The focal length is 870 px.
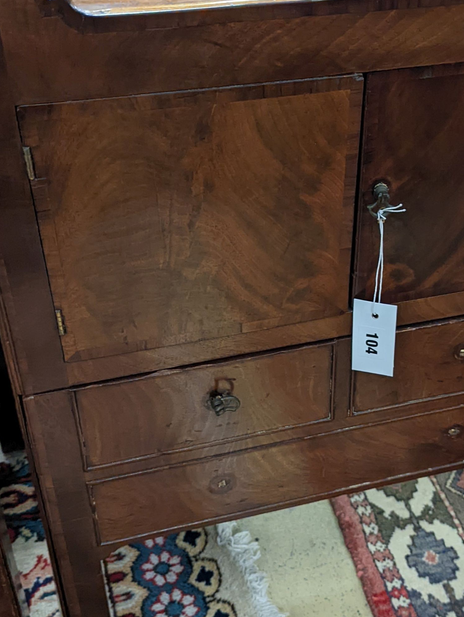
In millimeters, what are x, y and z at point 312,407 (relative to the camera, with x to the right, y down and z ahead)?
(90, 110, 961)

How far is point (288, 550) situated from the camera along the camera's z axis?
139 centimetres

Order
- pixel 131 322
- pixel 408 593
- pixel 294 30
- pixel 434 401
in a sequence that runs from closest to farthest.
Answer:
pixel 294 30
pixel 131 322
pixel 434 401
pixel 408 593

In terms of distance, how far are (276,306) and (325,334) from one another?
2.8 inches

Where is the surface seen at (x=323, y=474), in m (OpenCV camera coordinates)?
(0.11, 0.20, 1.03)

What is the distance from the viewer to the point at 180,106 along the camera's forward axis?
73 centimetres

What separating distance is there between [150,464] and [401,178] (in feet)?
1.33

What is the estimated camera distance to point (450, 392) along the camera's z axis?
99 centimetres

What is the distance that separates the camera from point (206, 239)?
0.81 meters

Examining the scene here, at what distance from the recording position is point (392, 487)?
1504mm

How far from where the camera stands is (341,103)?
29.8 inches

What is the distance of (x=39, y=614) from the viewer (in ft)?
4.34

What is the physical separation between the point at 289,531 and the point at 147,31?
96 cm

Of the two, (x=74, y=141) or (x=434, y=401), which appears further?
(x=434, y=401)

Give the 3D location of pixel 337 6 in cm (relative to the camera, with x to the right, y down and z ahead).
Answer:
(9, -25, 70)

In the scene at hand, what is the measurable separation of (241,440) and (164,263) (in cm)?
25

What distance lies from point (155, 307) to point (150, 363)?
0.07 metres

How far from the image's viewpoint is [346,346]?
920 mm

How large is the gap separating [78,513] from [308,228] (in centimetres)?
40

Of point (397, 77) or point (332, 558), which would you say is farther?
point (332, 558)

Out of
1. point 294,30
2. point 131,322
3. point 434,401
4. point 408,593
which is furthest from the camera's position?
point 408,593

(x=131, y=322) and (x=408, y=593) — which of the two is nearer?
(x=131, y=322)

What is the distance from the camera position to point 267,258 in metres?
0.83
